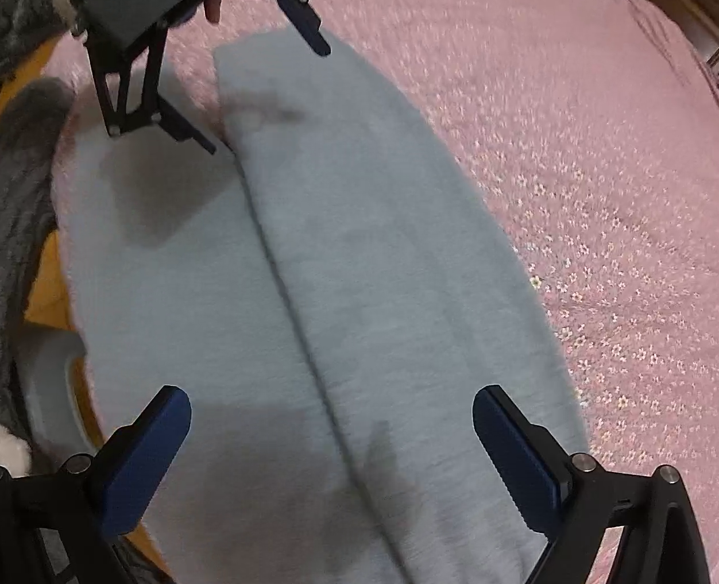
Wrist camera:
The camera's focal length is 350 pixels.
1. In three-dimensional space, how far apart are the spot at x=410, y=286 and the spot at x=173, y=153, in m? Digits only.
0.229
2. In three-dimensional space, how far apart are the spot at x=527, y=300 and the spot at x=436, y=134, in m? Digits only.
0.165
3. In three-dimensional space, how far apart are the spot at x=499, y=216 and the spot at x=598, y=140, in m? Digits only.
0.222
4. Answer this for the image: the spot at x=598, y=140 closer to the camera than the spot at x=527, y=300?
No.
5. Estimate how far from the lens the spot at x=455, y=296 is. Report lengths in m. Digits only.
0.247
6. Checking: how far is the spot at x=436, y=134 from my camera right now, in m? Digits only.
0.295
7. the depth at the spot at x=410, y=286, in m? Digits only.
0.245
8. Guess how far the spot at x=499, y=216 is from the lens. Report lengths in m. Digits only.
0.274
